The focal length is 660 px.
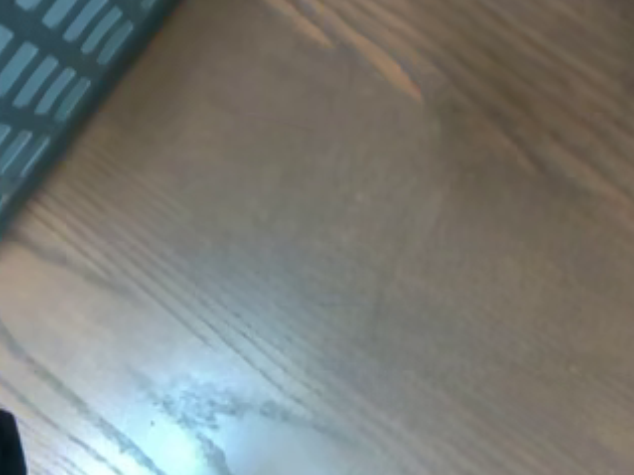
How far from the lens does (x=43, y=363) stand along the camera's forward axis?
0.380 metres

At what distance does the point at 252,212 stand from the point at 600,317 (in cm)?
20.3

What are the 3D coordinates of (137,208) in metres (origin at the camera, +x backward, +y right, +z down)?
(-0.378, -0.103, -0.017)

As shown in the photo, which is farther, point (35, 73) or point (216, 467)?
point (216, 467)

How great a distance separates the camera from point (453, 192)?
0.367 metres

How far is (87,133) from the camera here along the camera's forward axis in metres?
0.381

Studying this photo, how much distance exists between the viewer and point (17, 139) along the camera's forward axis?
30.9 centimetres

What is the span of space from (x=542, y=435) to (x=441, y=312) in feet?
0.286

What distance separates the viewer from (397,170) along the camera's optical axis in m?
0.369

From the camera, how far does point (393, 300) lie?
1.206ft

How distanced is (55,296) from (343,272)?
167 millimetres

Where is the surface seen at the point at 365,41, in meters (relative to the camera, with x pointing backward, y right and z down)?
(-0.372, 0.028, -0.113)

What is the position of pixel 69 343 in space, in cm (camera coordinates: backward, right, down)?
(-38.0, -14.2, 6.1)

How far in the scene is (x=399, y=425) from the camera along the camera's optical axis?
366 mm

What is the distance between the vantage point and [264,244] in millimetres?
373

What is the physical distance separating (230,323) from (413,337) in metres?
0.103

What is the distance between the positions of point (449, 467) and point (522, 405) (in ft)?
0.174

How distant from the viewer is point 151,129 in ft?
1.243

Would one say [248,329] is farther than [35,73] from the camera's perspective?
Yes

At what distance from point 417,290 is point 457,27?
15.2cm

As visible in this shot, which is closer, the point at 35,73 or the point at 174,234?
the point at 35,73
